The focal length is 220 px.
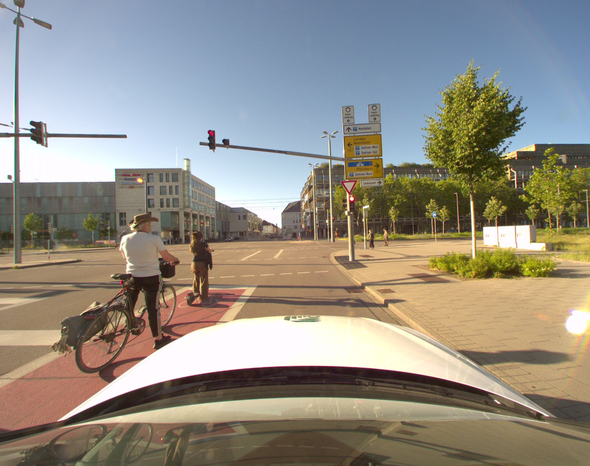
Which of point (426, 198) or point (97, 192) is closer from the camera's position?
point (426, 198)

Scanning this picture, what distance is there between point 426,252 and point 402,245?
6.98 meters

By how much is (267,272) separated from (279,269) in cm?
94

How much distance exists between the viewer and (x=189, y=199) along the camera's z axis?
6281cm

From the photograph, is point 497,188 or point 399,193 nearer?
point 399,193

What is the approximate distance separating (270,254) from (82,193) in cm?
7269

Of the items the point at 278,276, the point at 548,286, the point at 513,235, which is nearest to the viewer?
the point at 548,286

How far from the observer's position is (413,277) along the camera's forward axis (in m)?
6.65

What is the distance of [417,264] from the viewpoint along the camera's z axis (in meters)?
8.82

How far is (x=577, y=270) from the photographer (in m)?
6.17

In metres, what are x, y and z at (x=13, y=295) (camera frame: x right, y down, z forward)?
(-7.40, 1.63, 5.72)

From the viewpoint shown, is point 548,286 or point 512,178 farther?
point 512,178

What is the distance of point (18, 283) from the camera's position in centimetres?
724

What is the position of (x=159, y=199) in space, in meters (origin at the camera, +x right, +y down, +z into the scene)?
(-38.75, -8.72, 61.19)

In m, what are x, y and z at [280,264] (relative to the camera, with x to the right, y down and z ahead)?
(-0.89, 1.57, 10.73)

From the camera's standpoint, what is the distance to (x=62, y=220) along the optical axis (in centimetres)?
5917

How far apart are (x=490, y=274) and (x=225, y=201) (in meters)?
32.5

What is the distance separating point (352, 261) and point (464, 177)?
18.5 ft

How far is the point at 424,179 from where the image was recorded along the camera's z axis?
5686cm

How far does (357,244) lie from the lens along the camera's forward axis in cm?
2431

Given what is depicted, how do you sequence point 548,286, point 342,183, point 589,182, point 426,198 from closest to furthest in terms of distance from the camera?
1. point 548,286
2. point 342,183
3. point 426,198
4. point 589,182

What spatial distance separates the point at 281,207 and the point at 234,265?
88.9 feet

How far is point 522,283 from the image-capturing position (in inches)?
208
